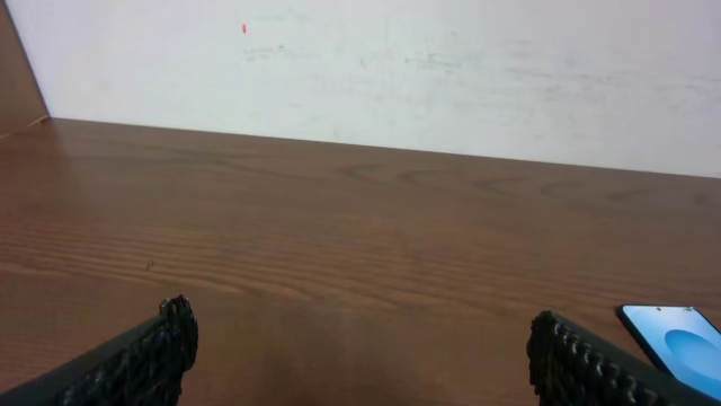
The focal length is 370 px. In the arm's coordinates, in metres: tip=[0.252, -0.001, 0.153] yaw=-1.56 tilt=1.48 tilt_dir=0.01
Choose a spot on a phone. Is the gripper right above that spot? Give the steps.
Phone: at (677, 337)
Going straight down, the gripper lands: below the picture
Error right in the picture: about 0.276 m
Error up in the picture: about 0.138 m
Picture right, in the arm's axes = (cos(yaw), sin(yaw)) = (cos(-1.56), sin(-1.56)) = (0.011, -1.000)
Picture up, in the arm's axes = (-sin(yaw), cos(yaw)) = (1.000, 0.011)
Move = error right * picture right + error up * picture up = 0.276 * (0.011, -1.000) + 0.138 * (1.000, 0.011) = (0.141, -0.274) m
New position = tip + move = (0.252, -0.001) + (0.141, -0.274) = (0.393, -0.275) m
Distance to move = sqrt(0.141^2 + (-0.274)^2) = 0.308 m
Lined up (within 0.02 m)? 0.308 >= 0.02, so no
